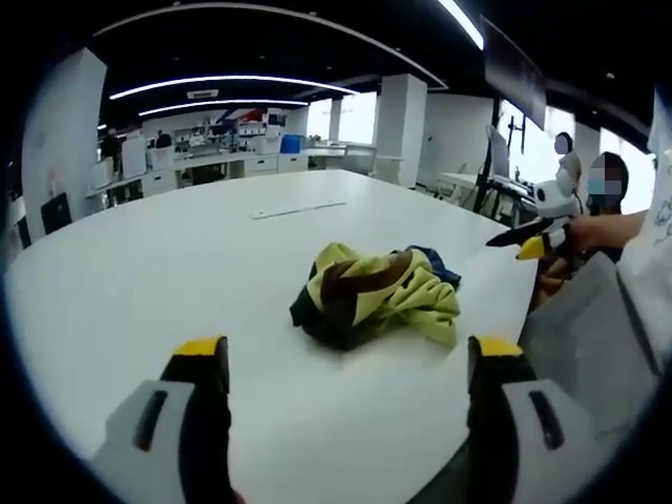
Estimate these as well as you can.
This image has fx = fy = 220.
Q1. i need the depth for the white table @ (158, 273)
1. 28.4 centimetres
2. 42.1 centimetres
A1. 1.

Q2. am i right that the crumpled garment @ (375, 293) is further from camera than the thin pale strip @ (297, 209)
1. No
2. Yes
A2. 1.

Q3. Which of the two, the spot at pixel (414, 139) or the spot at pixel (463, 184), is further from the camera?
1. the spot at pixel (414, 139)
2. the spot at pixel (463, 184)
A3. 1.

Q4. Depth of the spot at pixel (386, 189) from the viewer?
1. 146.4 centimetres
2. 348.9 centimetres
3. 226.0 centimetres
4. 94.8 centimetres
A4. 4.

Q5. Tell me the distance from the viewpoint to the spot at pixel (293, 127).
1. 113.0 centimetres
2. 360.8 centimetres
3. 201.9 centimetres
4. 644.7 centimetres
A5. 4.

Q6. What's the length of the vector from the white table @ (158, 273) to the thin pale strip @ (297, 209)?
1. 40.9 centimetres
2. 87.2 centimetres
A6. 1.

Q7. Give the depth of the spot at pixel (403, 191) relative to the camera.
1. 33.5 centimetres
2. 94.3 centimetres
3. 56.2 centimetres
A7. 2.

